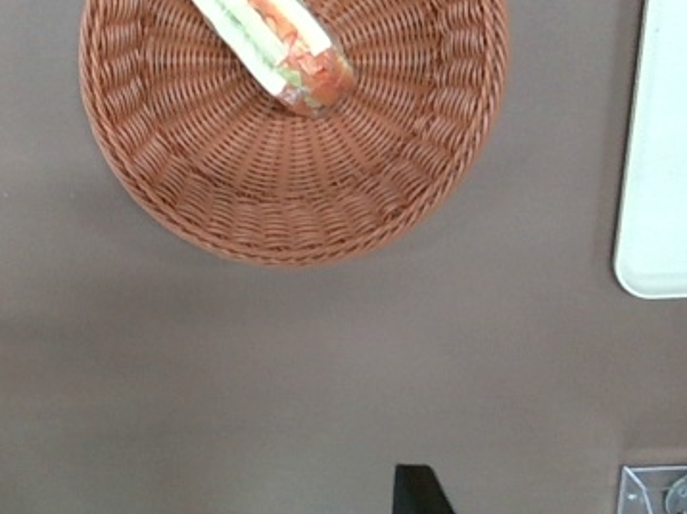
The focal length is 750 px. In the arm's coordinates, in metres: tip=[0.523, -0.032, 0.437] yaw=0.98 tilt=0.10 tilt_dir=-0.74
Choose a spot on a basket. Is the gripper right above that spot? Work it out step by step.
Basket: pixel (261, 185)
Spot straight below the gripper: (223, 163)
Gap right in the picture ≈ 0.029 m
Gap up in the picture ≈ -0.018 m
Picture right, in the arm's axes = (cos(yaw), sin(yaw)) = (cos(0.98), sin(0.98)) = (0.557, 0.830)
Picture up, in the arm's axes = (-sin(yaw), cos(yaw)) = (-0.830, 0.557)
Move = gap right × picture right + gap up × picture up = 0.029 × (0.557, 0.830) + (-0.018) × (-0.830, 0.557) = (0.031, 0.014) m
Target = tip + move = (0.523, -0.032) + (0.031, 0.014) = (0.554, -0.018) m
Length of the move = √(0.031² + 0.014²) = 0.034 m
Lined up (within 0.02 m)? 0.034 ≥ 0.02, so no
